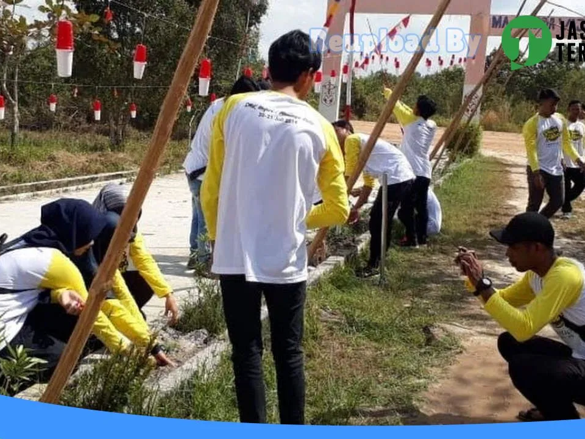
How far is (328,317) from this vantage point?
4.37m

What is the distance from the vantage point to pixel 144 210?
8766mm

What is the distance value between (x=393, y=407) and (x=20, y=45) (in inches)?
309

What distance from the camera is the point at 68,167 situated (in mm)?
11211

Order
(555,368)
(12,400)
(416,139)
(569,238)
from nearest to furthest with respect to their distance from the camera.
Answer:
(12,400) → (555,368) → (416,139) → (569,238)

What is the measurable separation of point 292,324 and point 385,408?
0.94 metres

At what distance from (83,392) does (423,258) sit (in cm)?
397

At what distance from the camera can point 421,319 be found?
4.41 metres

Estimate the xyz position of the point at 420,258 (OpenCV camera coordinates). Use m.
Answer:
(1.01, 0.31, 6.21)

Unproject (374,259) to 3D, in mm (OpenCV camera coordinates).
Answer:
(576, 281, 5524)

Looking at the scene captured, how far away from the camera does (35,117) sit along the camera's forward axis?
15.9 m

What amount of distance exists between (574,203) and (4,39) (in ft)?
24.2

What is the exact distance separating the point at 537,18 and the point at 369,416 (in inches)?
234

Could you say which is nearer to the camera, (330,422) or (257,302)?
(257,302)

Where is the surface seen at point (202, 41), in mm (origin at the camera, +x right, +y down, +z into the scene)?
(-233, -459, 2009)

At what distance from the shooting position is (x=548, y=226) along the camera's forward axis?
2761 mm

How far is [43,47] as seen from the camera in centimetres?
1330

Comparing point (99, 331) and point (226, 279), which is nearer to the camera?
point (226, 279)

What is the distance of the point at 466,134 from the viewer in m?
15.6

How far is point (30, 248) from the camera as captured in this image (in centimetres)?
282

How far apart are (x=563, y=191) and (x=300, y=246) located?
5306 millimetres

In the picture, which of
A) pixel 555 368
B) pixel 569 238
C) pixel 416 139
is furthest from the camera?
pixel 569 238
